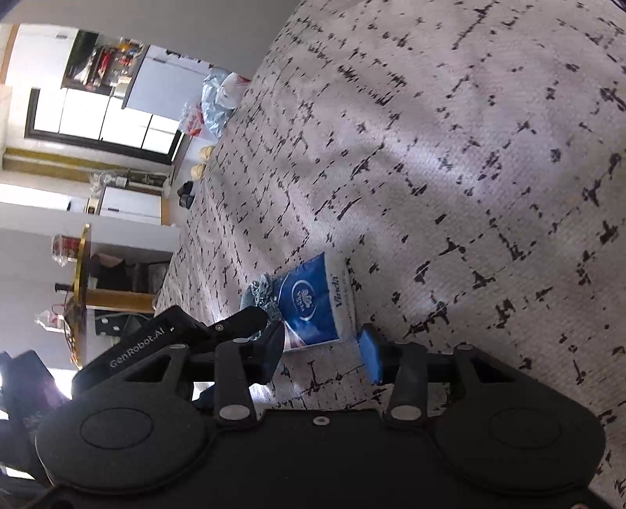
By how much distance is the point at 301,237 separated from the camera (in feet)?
0.671

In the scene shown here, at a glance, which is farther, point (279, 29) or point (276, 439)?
point (279, 29)

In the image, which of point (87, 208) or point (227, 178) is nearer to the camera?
point (227, 178)

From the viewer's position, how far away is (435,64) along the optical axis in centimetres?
12.2

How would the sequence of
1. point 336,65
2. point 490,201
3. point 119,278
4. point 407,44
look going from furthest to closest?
1. point 119,278
2. point 336,65
3. point 407,44
4. point 490,201

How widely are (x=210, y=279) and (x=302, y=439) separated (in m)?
0.307

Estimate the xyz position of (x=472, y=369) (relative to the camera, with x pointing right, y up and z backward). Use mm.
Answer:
(43, -31, -70)

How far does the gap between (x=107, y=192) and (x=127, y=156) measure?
497mm

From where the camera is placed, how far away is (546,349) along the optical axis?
0.263ft

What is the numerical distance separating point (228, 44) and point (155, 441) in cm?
130.2

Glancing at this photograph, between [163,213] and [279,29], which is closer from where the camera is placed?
[279,29]

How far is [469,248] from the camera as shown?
0.113 meters

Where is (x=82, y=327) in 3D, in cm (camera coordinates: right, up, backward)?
(-77.6, -22.6, -69.4)

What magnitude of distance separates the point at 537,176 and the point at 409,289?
0.078 metres

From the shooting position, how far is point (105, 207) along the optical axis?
2125 mm

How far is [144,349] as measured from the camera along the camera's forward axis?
0.393 feet

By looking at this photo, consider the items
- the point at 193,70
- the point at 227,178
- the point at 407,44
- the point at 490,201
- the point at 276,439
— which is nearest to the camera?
the point at 276,439

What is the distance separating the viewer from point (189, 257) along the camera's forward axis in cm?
41.5

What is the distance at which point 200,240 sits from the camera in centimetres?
38.4

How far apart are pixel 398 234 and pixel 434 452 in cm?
11.1

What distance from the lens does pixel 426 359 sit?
0.083 metres

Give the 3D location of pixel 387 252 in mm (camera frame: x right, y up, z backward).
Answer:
(34, 3, -145)

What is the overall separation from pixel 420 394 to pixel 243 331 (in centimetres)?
11.5
